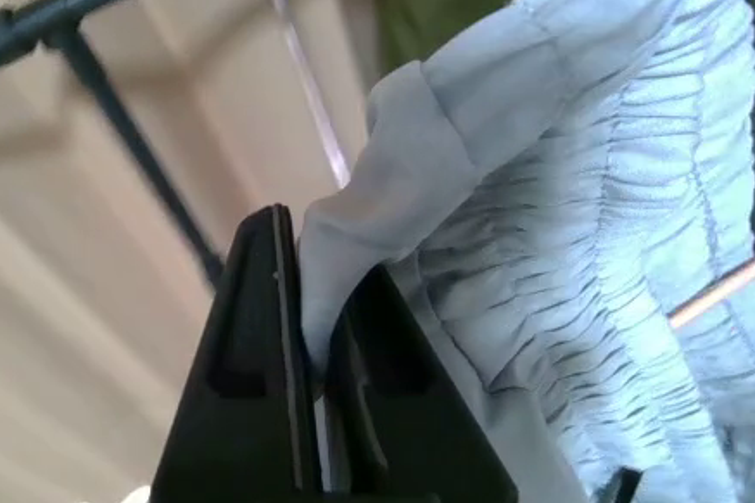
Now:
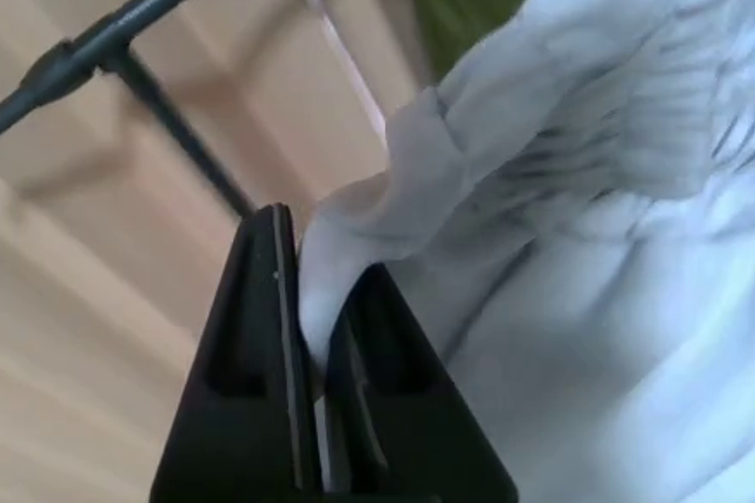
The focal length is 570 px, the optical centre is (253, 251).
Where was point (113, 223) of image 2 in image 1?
[39, 204]
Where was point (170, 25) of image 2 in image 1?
[126, 9]
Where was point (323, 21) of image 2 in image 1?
[287, 27]
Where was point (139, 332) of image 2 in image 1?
[54, 318]
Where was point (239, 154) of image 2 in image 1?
[182, 150]
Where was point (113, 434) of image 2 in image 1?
[13, 420]
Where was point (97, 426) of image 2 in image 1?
out of view
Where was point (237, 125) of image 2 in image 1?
[184, 120]
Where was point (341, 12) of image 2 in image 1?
[305, 22]
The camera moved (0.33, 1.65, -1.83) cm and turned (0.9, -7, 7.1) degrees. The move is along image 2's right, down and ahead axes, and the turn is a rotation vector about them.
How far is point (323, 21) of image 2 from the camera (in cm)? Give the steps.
Same point in image 1: (287, 27)
Lens distortion: small
Without the rotation = (287, 27) rotated by (-0.9, 7, -7.1) degrees = (329, 28)
Disparity in y = 28 - 21 = 7 px, too small to triangulate
Depth: about 61.2 cm
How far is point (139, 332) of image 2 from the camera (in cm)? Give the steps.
Same point in image 1: (54, 318)
Lens distortion: small
Without the rotation = (54, 318) rotated by (-0.9, 7, -7.1) degrees = (139, 344)
Disparity in y = 344 - 332 = 12 px
Pixels from centre = 344 - 251 = 93 px
Depth = (focal length * move down - pixels from centre * move ahead) / disparity = (570 * 1.65 - 93 * (-1.83)) / 12 = (940.5 - (-170.19)) / 12 = 1110.69 / 12 = 92.6 cm
